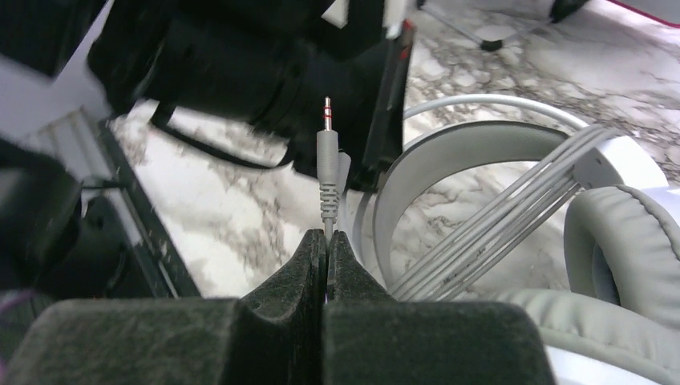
<question>Point column 643, row 241 nearer to the lens than point column 38, row 121?</question>
<answer>yes</answer>
<question>How far back from the lens is point column 174, row 342? Roughly is fine.</question>
<answer>3 cm</answer>
<question>Find the distance between point column 476, row 208 and the camera. Roughly is fine.</question>
<answer>31 cm</answer>
<question>What's the z-distance of point column 33, row 50 from the camera? Roughly is fine.</question>
<answer>11 cm</answer>
<question>hey which is further back, point column 579, row 81 or point column 188, row 267</question>
<answer>point column 579, row 81</answer>
<question>In the actual world, point column 38, row 121 is how far from point column 33, row 50? Roughly is fine.</question>
<answer>49 cm</answer>
<question>Now find how far point column 579, row 81 is from point column 174, row 342. Roughly is fine.</question>
<answer>46 cm</answer>
